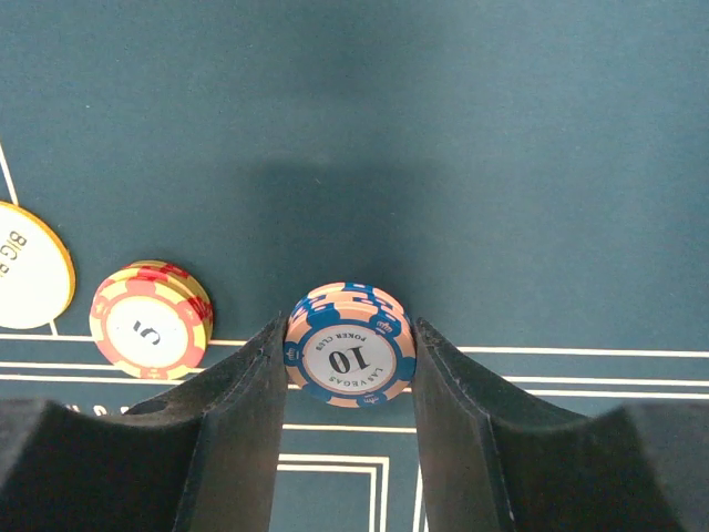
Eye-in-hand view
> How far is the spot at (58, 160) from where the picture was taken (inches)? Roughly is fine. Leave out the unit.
5
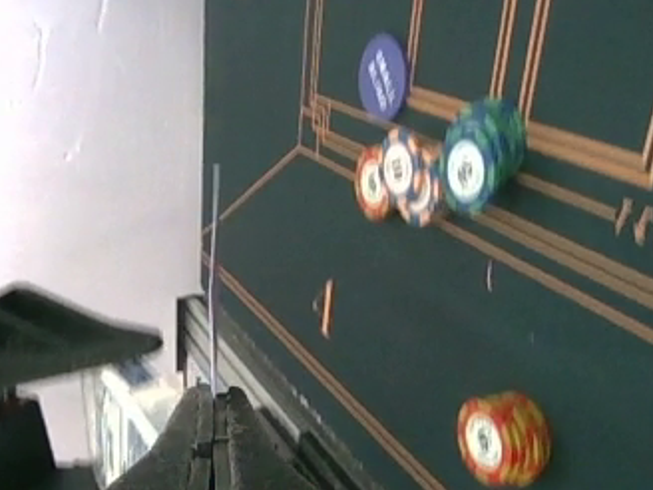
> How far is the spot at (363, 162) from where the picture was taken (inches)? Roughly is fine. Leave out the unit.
19
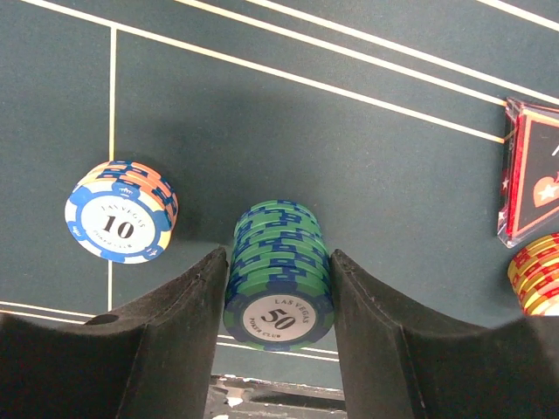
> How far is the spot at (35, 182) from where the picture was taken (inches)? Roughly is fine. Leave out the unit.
6
